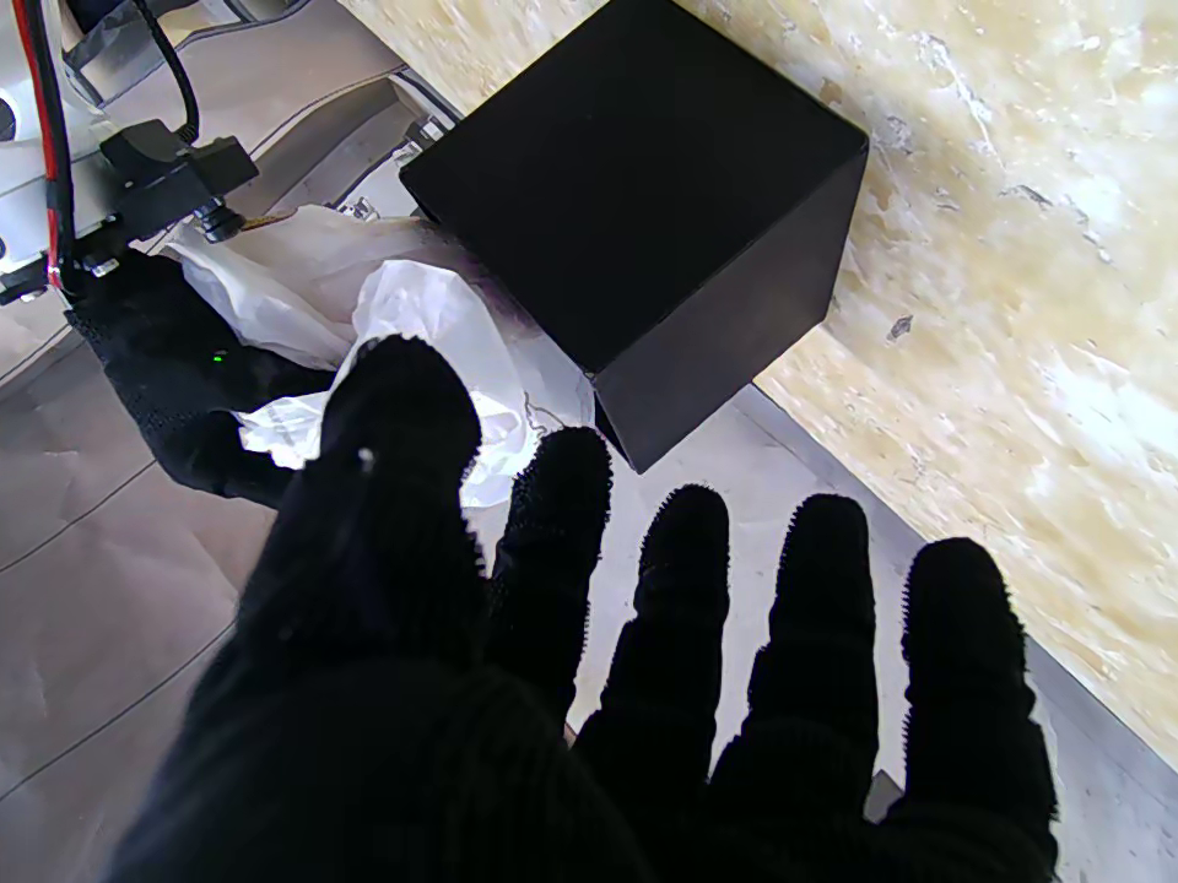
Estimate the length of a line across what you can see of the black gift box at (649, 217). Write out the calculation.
True size ≈ 14.4 cm
Opposite edges: (530, 314), (802, 93)
Size in the image = sqrt((802 - 530)^2 + (314 - 93)^2) = 350 px
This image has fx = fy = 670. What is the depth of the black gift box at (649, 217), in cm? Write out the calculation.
Distance = focal length * true size / size in the image = 670 * 14.4 / 350 = 27.6 cm
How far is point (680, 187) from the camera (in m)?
0.274
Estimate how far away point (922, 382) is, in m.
0.363
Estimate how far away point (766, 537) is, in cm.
59.0
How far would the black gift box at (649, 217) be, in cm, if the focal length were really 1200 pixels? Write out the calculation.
Distance = focal length * true size / size in the image = 1200 * 14.4 / 350 = 49.4 cm
